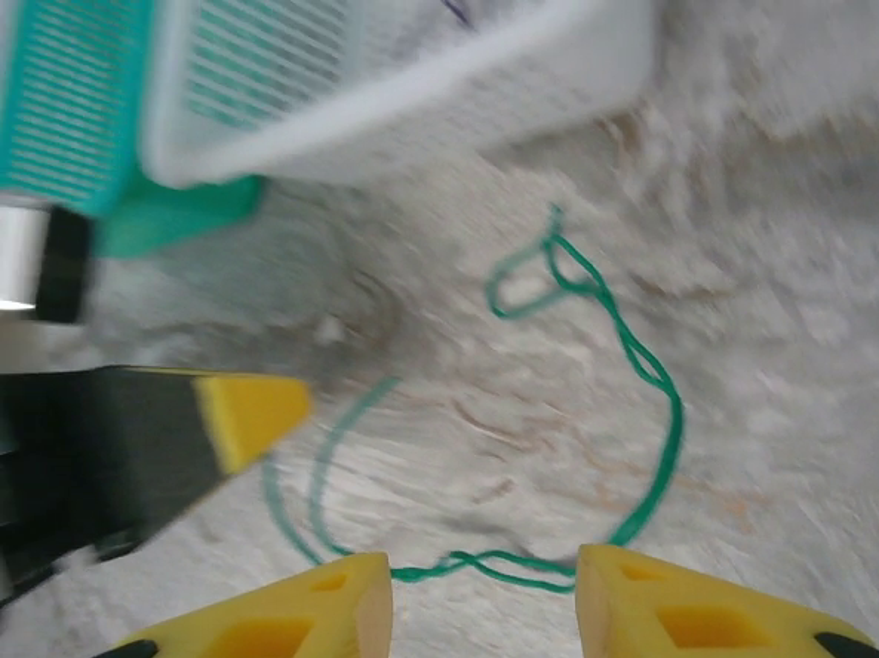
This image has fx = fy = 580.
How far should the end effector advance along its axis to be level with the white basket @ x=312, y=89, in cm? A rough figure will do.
31 centimeters
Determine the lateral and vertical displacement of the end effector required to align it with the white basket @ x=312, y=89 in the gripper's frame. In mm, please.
98 millimeters left / 70 millimeters up
